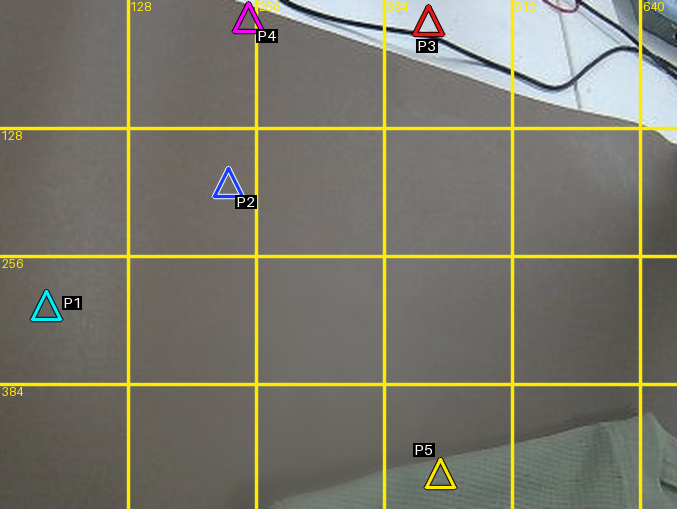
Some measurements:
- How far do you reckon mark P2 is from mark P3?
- Approximately 354 mm
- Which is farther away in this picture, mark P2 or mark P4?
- Mark P4
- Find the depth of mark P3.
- Approximately 631 mm
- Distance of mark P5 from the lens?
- Approximately 290 mm
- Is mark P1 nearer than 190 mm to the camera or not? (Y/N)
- N
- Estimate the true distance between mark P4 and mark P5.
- Approximately 219 mm
